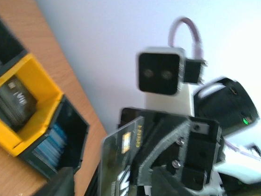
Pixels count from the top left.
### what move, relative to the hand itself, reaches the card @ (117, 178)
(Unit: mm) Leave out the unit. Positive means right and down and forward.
(4, 8, 8)

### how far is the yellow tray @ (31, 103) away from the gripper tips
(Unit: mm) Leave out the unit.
390

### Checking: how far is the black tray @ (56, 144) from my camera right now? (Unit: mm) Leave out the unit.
454

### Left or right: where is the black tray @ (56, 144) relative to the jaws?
left

